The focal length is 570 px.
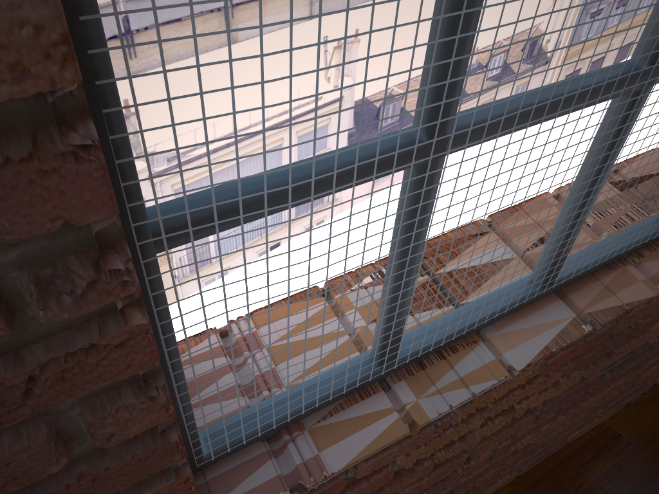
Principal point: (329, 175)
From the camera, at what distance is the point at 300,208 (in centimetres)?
651

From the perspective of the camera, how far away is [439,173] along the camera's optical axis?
56cm

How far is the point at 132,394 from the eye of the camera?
0.40 m

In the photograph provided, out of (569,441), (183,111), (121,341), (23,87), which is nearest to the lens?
(23,87)

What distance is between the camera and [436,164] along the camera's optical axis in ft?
1.79

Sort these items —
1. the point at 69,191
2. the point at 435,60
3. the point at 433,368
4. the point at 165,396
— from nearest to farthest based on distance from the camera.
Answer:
the point at 69,191, the point at 165,396, the point at 435,60, the point at 433,368

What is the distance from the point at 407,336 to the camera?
82cm

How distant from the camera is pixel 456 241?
100cm

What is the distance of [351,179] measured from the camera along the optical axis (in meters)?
0.50

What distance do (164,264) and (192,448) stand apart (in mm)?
5216

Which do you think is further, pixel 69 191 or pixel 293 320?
pixel 293 320

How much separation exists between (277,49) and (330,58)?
68 centimetres

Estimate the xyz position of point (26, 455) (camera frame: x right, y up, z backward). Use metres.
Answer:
(-0.20, -0.18, -0.37)

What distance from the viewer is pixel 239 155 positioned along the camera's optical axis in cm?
539

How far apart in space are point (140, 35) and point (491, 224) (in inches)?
142

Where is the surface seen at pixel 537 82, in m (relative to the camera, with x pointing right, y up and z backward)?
(3.18, 1.43, -8.66)

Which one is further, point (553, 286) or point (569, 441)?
point (569, 441)

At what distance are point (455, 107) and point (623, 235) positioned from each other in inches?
26.0

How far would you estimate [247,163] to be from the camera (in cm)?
553

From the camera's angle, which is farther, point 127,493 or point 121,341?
point 127,493

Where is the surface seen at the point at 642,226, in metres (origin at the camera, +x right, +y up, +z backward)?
(0.56, -0.09, -1.02)

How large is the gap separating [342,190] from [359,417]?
0.40 m

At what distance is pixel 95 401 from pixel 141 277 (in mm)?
92
